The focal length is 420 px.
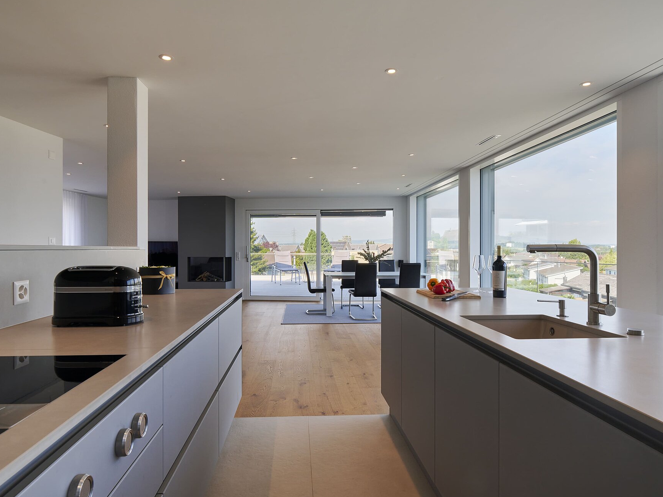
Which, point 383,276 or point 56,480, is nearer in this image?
point 56,480

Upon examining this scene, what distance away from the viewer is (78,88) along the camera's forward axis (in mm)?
3180

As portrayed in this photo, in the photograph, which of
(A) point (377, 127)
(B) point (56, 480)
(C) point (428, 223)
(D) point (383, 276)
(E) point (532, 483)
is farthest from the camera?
(C) point (428, 223)

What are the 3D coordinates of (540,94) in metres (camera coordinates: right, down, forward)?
(1.63, -1.20, 3.19)

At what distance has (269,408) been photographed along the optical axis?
3.02m

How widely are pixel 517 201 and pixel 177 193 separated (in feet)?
21.9

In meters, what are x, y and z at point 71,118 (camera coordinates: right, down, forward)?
(-2.41, -1.20, 3.93)

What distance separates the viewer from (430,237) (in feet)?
27.8

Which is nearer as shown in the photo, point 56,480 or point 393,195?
point 56,480

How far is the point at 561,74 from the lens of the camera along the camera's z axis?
283 centimetres

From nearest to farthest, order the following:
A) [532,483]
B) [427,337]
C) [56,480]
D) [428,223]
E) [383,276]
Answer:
[56,480], [532,483], [427,337], [383,276], [428,223]

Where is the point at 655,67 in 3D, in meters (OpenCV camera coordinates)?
(2.13, -1.20, 2.68)

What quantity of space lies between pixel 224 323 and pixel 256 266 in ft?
24.6

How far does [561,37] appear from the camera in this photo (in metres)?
2.32

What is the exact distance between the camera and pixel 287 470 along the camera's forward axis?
86.9 inches

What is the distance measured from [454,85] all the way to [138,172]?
2.38 meters

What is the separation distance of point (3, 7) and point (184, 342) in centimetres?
200

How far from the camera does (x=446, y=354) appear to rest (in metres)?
1.64

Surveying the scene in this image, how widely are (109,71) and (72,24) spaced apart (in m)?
0.62

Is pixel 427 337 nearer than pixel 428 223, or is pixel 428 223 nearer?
pixel 427 337

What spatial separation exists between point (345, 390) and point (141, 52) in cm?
281

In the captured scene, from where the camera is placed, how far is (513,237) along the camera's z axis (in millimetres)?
5121

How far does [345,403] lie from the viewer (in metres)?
3.12
